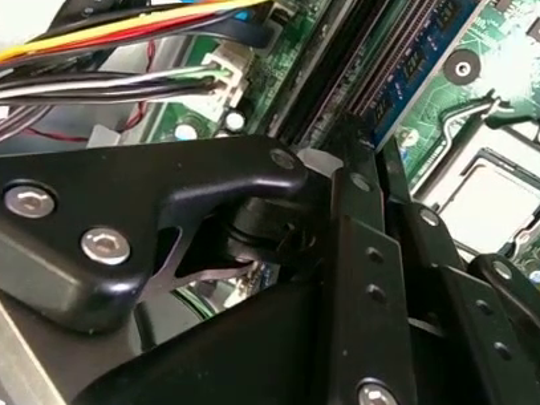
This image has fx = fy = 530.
Q: nearer the camera? point (439,322) or point (90,311)
Options: point (90,311) | point (439,322)
A: point (90,311)
Q: Depth of point (292,310) from the viewer?
Options: 14.7 centimeters | 8.5 centimeters
A: 8.5 centimeters
Q: If you measured straight from point (292,310) to point (484,138) with a ruler, what would you get?
Options: 11.7 centimeters | 23.4 centimeters | 5.9 centimeters | 46.6 centimeters
A: 11.7 centimeters
Q: what's the real distance point (90,311) to point (528,1)
Options: 29.0 centimeters | 106.9 centimeters | 55.6 centimeters | 15.1 centimeters
A: 15.1 centimeters
Q: What distance separates point (484,138) from the camera?
Options: 17.2 centimeters | 25.3 centimeters | 37.2 centimeters | 54.8 centimeters
A: 17.2 centimeters
Q: From the camera's point of view, is point (528,1) more than 12 centimeters away?
Options: Yes | No
A: Yes
